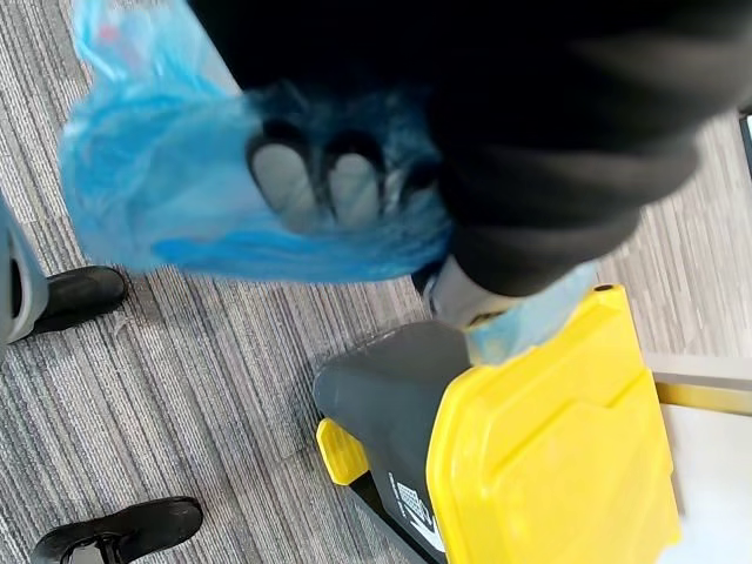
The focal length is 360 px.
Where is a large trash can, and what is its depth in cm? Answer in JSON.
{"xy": [534, 458], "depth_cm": 28.8}
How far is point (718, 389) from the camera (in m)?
0.418
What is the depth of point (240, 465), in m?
0.571
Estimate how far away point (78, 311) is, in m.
0.460
